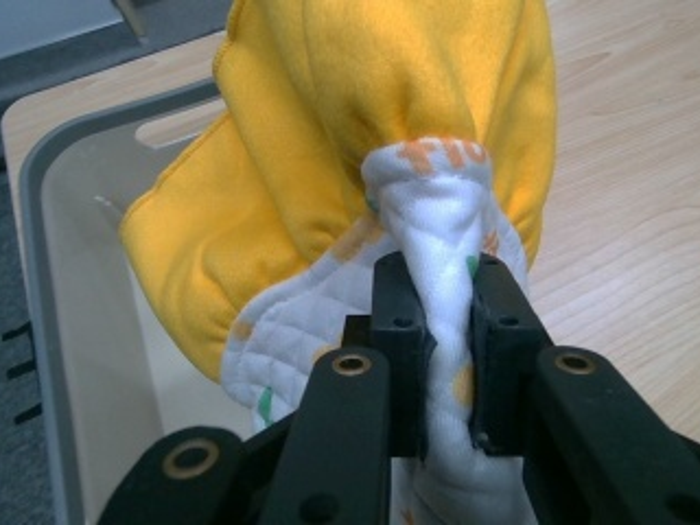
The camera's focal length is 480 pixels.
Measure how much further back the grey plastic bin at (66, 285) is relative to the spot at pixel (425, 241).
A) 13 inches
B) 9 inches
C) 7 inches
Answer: C) 7 inches
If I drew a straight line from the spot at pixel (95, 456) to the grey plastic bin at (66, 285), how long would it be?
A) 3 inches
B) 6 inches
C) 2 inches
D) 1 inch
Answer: A) 3 inches
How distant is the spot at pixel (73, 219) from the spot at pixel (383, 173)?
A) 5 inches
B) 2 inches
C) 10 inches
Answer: C) 10 inches
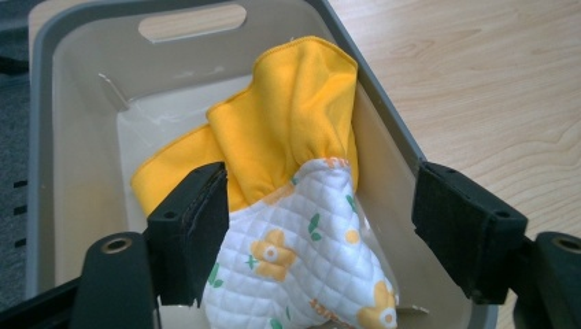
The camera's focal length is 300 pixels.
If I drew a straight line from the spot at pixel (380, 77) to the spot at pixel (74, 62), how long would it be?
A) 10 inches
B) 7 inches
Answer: A) 10 inches
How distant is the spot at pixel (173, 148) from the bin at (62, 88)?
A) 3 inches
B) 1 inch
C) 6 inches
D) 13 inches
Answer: A) 3 inches
